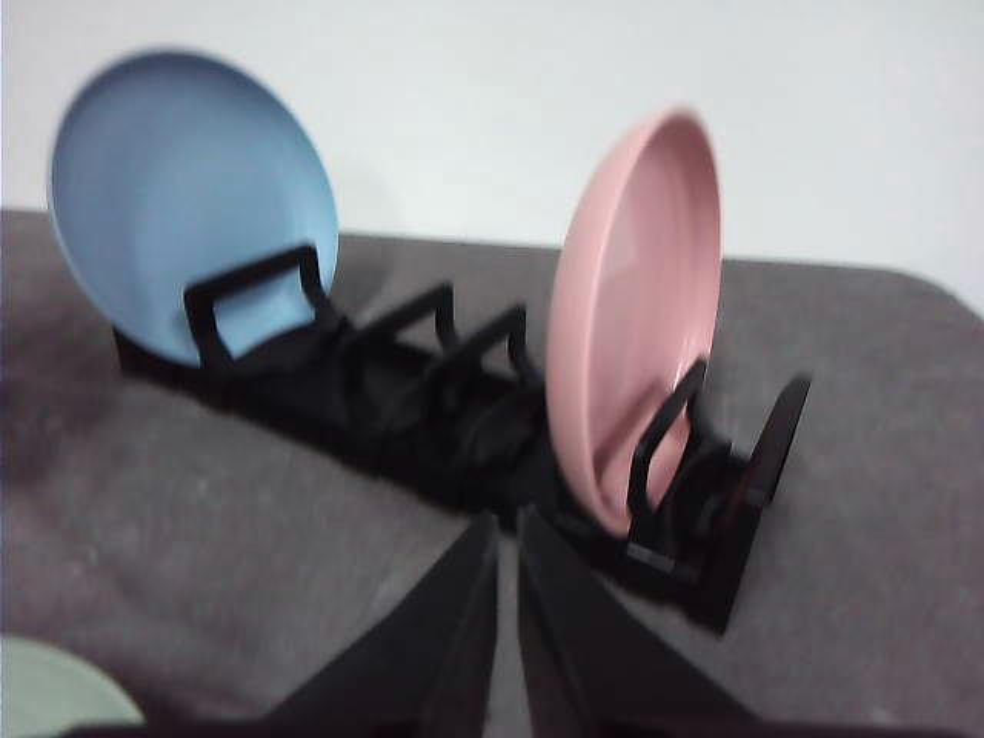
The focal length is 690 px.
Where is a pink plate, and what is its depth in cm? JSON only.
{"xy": [634, 303], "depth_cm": 37.0}
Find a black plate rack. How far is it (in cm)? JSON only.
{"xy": [432, 422], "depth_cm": 35.8}
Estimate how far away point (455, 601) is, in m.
0.091
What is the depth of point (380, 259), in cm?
66.9
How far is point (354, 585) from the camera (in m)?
0.318
